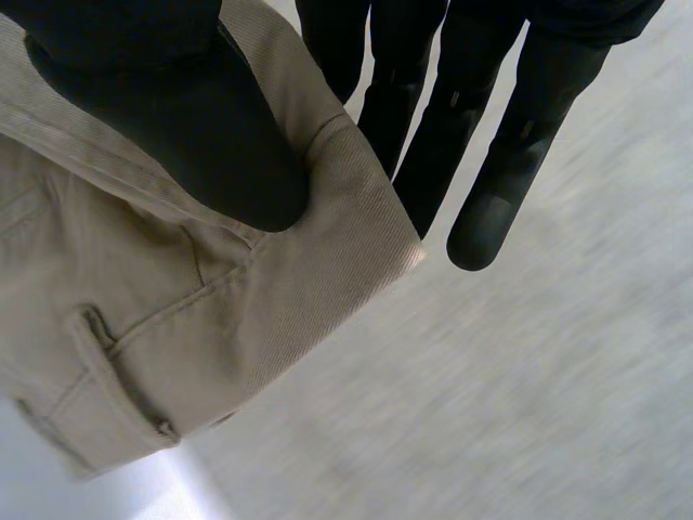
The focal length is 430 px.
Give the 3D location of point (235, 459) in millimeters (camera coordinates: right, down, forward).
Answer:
(-139, 264, 550)

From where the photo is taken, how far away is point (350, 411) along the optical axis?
0.548 metres

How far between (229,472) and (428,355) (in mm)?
299

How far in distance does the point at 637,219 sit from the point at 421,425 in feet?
1.273

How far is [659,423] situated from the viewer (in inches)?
20.25

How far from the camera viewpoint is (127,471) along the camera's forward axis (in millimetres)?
486

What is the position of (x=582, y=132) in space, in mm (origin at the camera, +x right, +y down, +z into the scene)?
(327, -169, 577)

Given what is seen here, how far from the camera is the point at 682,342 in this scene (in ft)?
1.724

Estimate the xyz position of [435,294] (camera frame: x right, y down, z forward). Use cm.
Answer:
(12.2, 5.0, 56.2)

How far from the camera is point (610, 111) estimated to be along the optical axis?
57.8cm

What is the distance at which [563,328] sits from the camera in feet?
1.776

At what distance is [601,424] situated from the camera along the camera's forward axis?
1.706 feet

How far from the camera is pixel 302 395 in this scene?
1.823ft

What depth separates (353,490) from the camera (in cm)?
53.3

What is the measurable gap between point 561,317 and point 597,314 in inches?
1.76

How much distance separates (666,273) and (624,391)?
0.160m

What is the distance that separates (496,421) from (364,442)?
6.61 inches

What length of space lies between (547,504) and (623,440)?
0.121 meters
